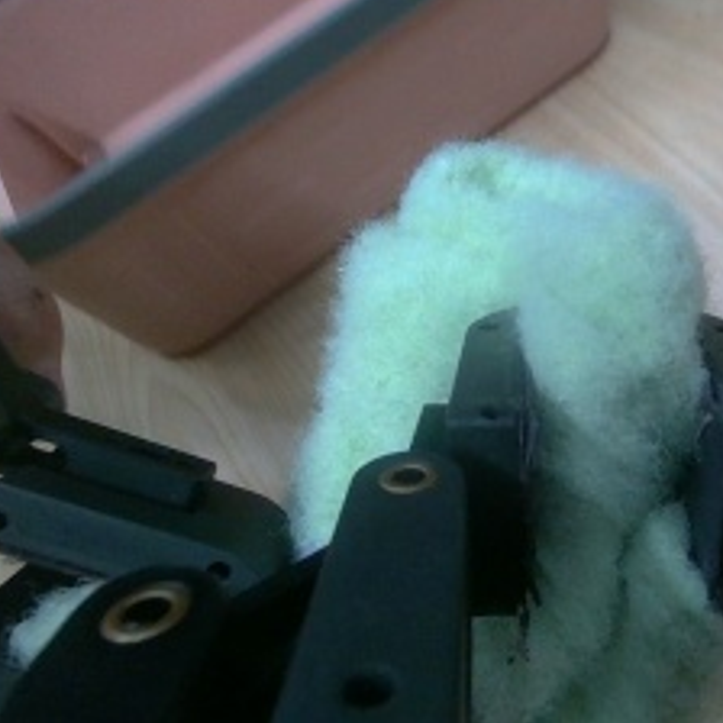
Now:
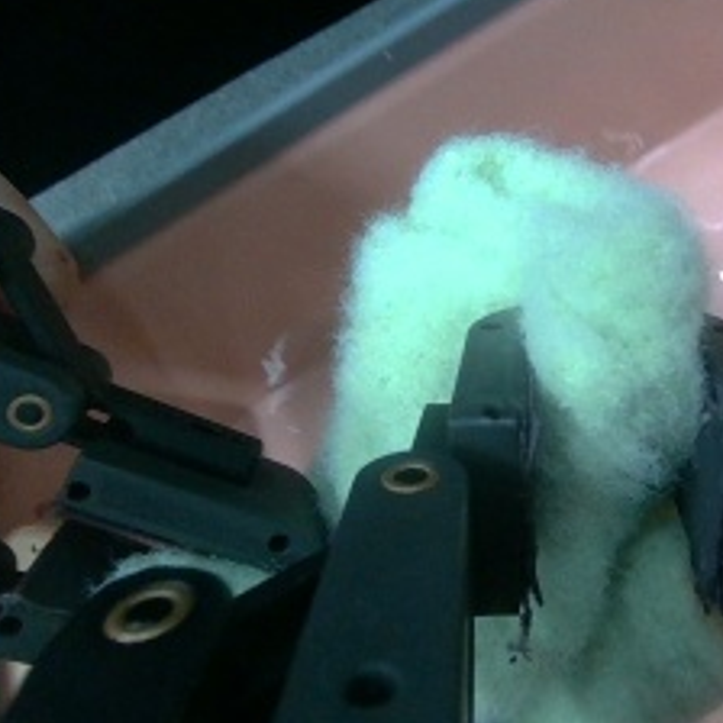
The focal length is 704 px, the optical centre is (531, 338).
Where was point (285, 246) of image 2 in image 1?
[103, 8]
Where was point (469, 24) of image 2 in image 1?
out of view
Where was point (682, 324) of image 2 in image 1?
moved
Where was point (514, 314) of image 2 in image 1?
moved
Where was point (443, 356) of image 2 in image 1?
moved
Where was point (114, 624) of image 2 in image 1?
on the gripper
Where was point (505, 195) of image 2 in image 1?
moved
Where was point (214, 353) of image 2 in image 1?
[67, 87]
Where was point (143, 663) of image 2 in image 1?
on the gripper
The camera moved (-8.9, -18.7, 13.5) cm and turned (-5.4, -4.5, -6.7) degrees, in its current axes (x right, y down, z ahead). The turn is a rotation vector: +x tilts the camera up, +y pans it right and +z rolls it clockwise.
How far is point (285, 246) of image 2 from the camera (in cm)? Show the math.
In image 1: (103, 8)
Lens distortion: small
Corrected for the turn = (103, 8) rotated by (5.4, 4.5, 6.7) degrees = (200, -107)
Disparity in y = -107 − 246 = -353 px
Pixels from centre = -107 − 338 = -445 px
Depth = (focal length × move down − pixels from centre × move ahead) / disparity = (704 × (-18.7) − (-445) × 13.5) / (-353) = (-13164.8 − (-6007.5)) / (-353) = -7157.3 / (-353) = 20.3 cm
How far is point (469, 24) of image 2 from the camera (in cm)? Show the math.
In image 1: out of view, so can't triangulate
Estimated depth ≈ 17.9 cm
